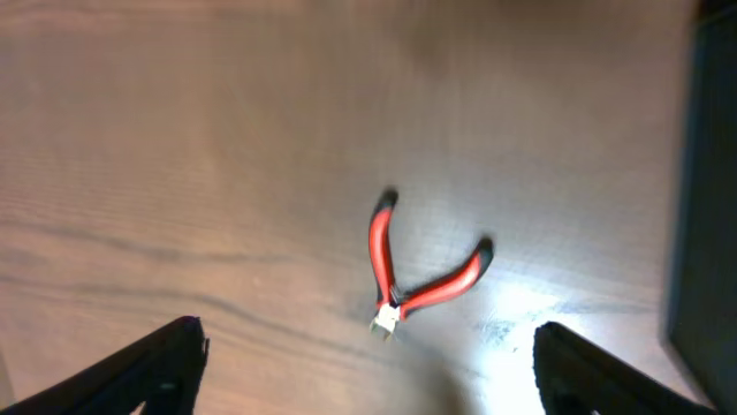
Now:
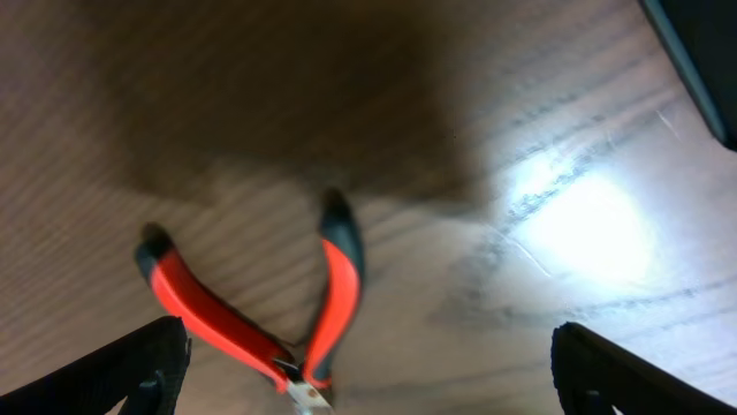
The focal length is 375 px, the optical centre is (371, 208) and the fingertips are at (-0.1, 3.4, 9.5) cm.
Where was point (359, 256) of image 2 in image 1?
[481, 274]
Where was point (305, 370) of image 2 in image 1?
[400, 306]
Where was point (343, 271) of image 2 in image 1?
[467, 275]
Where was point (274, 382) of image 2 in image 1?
[379, 300]
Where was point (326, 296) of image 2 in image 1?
[445, 281]
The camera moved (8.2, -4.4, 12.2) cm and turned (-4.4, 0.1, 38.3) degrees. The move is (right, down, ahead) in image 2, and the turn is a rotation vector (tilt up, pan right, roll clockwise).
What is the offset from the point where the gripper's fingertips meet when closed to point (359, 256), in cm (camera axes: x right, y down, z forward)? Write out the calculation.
Same point in image 1: (481, 274)
Lens distortion: small
Corrected for the turn = (481, 274) rotated by (4.4, -0.1, -38.3) degrees = (488, 165)
Shift in x = 488 - 359 = 129 px
Pixels from centre = 488 - 371 = 117 px
Depth = (focal length * move right - pixels from centre * move ahead) / shift = (375 * 8.2 - 117 * 12.2) / 129 = (3075 - 1427.4) / 129 = 1647.6 / 129 = 12.8 cm
Right of the camera = (x - centre x) * depth / focal length = (359 - 371) * 12.8 / 375 = -0.4 cm
Down from the camera = (y - centre y) * depth / focal length = (256 - 208) * 12.8 / 375 = 1.6 cm
Offset = (right, down, depth) - fingertips = (-0.4, 1.6, 12.8) - (-0.1, 3.4, 9.5) = (-0.3, -1.8, 3.3) cm
If I closed now, would that point be between the fingertips? no
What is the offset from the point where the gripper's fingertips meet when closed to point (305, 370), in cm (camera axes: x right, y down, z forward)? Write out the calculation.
Same point in image 1: (400, 306)
Lens distortion: small
Corrected for the turn = (400, 306) rotated by (4.4, -0.1, -38.3) degrees = (444, 240)
Shift in x = 444 - 305 = 139 px
Pixels from centre = 444 - 371 = 73 px
Depth = (focal length * move right - pixels from centre * move ahead) / shift = (375 * 8.2 - 73 * 12.2) / 139 = (3075 - 890.6) / 139 = 2184.4 / 139 = 15.7 cm
Right of the camera = (x - centre x) * depth / focal length = (305 - 371) * 15.7 / 375 = -2.8 cm
Down from the camera = (y - centre y) * depth / focal length = (370 - 208) * 15.7 / 375 = 6.8 cm
Offset = (right, down, depth) - fingertips = (-2.8, 6.8, 15.7) - (-0.1, 3.4, 9.5) = (-2.7, 3.4, 6.2) cm
If I closed now, would that point be between the fingertips? no
